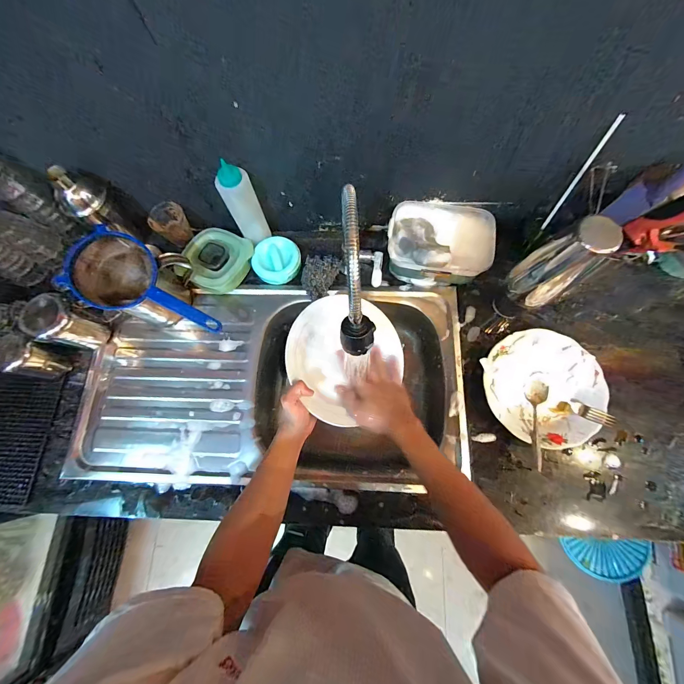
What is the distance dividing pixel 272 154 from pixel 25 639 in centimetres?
151.5

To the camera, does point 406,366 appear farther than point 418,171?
Yes

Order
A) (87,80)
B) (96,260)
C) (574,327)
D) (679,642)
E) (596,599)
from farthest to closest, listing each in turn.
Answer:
(596,599) → (679,642) → (574,327) → (96,260) → (87,80)

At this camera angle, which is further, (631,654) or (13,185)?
(631,654)

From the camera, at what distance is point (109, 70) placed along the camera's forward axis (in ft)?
1.429

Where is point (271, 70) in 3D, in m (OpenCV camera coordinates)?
(-0.103, -0.400, 0.455)

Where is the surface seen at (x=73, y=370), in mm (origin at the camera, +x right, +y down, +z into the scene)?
(-541, 58, 623)

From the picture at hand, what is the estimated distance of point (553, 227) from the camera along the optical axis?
0.598m

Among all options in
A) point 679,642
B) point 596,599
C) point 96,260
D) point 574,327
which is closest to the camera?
point 96,260

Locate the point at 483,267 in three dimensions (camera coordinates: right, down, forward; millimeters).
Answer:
(272, -143, 593)

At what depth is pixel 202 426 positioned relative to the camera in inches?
23.07

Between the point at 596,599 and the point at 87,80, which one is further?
the point at 596,599

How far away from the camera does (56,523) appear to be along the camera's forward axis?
104.5 cm

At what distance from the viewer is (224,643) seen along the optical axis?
0.951ft

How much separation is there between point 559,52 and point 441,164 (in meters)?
0.198

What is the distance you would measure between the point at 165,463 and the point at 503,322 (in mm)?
733

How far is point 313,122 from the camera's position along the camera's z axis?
1.704 feet

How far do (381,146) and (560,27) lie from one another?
27.1 centimetres

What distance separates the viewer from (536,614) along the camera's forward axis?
281 mm

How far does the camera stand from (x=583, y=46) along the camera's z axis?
41.0 cm

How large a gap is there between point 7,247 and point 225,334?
1.355 feet

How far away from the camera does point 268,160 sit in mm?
554

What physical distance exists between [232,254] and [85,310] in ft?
0.942
